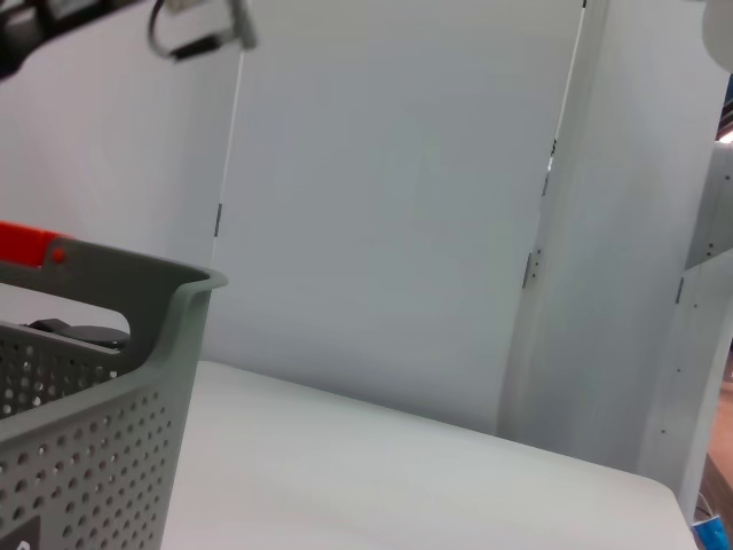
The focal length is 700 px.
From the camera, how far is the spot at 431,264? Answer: Close to 841mm.
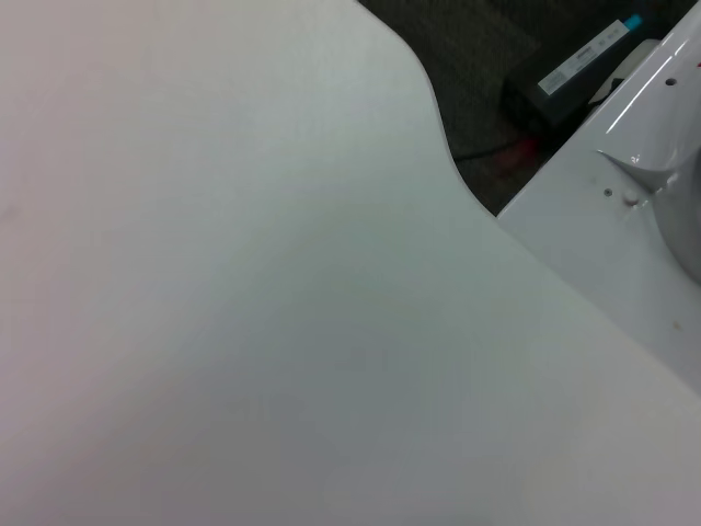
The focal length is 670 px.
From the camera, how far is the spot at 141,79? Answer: Close to 225mm.
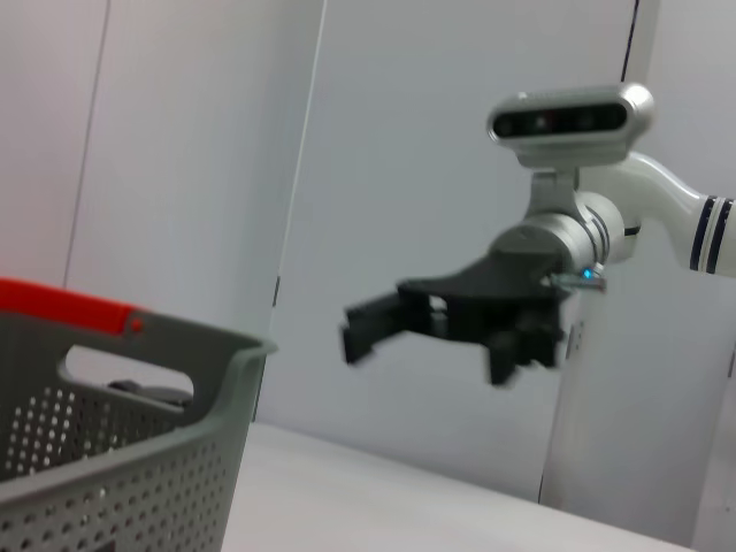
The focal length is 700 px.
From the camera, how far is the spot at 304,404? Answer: Close to 951mm.
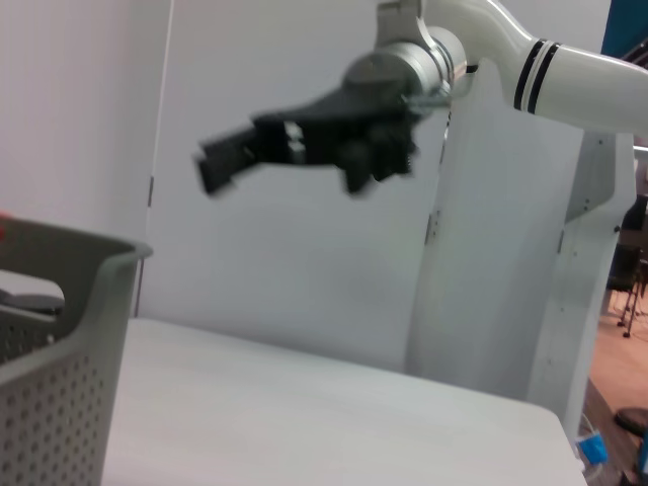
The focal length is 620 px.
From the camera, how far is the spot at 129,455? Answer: Close to 500mm.
